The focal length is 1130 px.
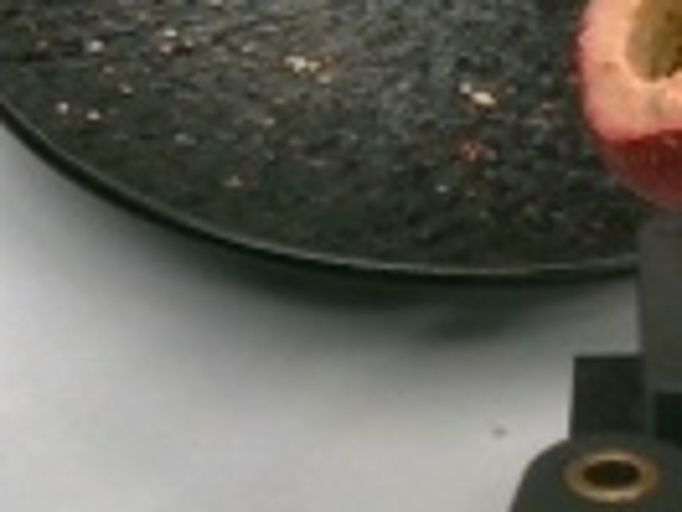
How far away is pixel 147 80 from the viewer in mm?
224

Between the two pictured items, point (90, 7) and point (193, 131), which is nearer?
point (193, 131)

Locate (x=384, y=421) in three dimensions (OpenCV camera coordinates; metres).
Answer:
(0.008, 0.027, 0.187)

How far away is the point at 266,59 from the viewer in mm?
233

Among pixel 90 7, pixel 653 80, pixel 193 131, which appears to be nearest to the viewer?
pixel 653 80

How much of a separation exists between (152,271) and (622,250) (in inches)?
3.33

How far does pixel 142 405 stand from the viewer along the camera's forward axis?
0.193 metres

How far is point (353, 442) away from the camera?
0.605 ft

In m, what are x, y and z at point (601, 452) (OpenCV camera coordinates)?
(0.017, 0.013, 0.072)

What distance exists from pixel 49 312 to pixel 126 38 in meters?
0.058

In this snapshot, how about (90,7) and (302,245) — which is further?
(90,7)

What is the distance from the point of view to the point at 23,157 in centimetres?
23.5

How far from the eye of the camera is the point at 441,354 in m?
0.195

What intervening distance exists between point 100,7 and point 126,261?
56 mm

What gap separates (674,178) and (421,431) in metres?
0.099

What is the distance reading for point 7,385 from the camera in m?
0.199

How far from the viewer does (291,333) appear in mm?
200

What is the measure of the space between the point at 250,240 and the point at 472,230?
35 mm

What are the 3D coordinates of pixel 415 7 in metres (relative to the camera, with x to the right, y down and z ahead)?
(0.017, -0.054, 0.245)

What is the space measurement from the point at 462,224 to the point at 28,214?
8.3 centimetres

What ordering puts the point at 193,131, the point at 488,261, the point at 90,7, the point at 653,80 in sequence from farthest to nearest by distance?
the point at 90,7, the point at 193,131, the point at 488,261, the point at 653,80

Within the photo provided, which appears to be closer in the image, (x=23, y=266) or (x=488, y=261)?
(x=488, y=261)

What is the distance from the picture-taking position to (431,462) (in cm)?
18.0
